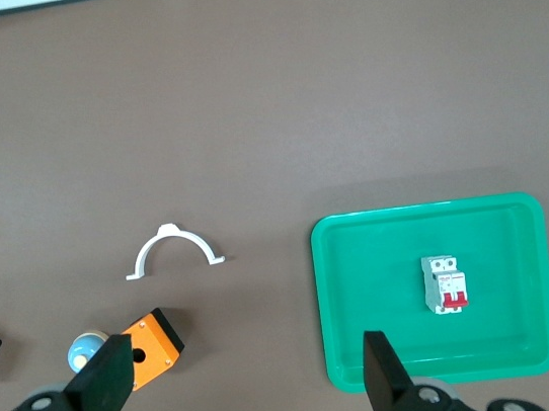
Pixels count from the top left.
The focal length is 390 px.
- Depth estimate for the breaker, please. Write 'can't see it' for anything that's not in the picture.
- 52.6 cm
- Find the real distance, not the image one, between the spot at pixel (236, 56) and the spot at pixel (297, 240).
- 29.6 cm
- Find the real distance, not the image one, between the spot at pixel (12, 236) and the green tray near (353, 286). Write 'can't see it' for anything that's not in the picture.
- 54.1 cm
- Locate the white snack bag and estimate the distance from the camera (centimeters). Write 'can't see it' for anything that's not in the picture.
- can't see it
- Depth reading at the spot at pixel (422, 345)?
- 59.5 cm
